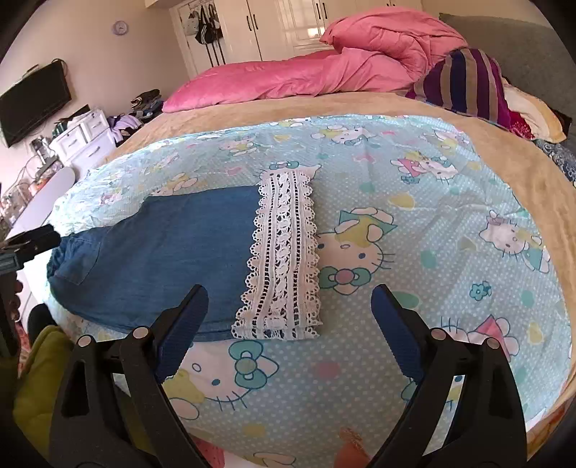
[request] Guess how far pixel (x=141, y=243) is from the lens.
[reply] 273 millimetres
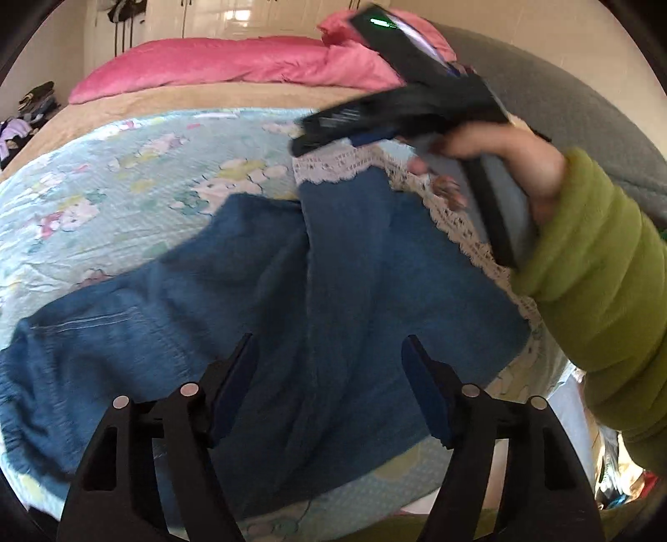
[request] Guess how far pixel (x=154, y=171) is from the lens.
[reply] 248 millimetres
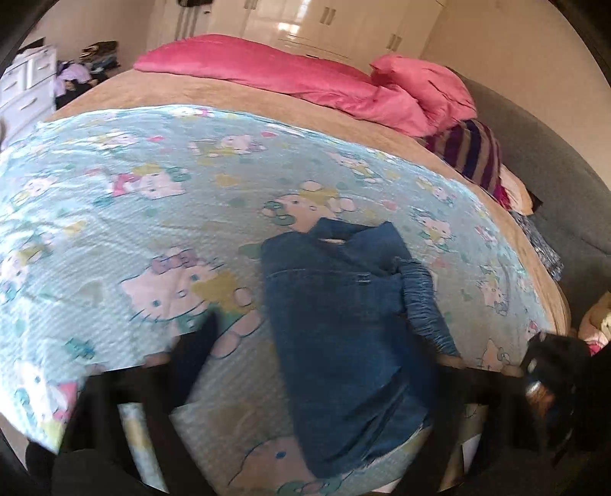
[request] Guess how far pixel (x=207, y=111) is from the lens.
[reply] 415 millimetres
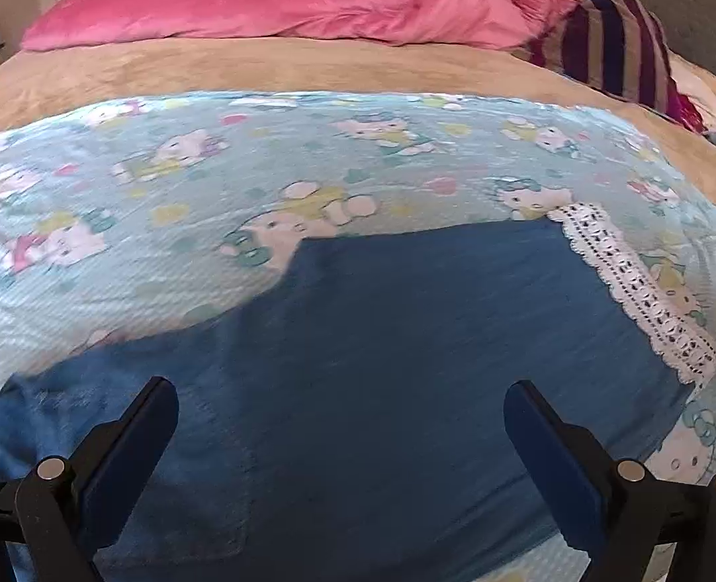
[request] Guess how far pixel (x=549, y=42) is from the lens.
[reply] 776 millimetres
